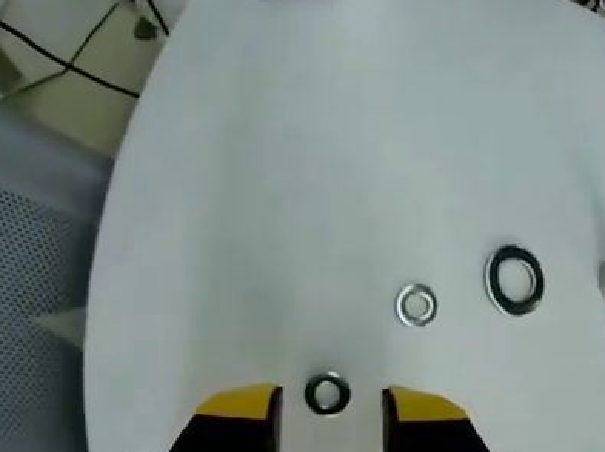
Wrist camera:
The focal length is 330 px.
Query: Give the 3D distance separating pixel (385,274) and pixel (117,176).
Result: about 15.9 cm
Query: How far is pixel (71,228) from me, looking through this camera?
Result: about 16.4 cm
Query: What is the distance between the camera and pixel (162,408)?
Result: about 12.3 cm
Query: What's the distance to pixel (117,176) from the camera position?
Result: about 17.2 cm
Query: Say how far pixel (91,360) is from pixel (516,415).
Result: about 21.1 cm
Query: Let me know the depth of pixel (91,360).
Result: about 13.3 cm
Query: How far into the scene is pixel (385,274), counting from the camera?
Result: about 13.9 cm
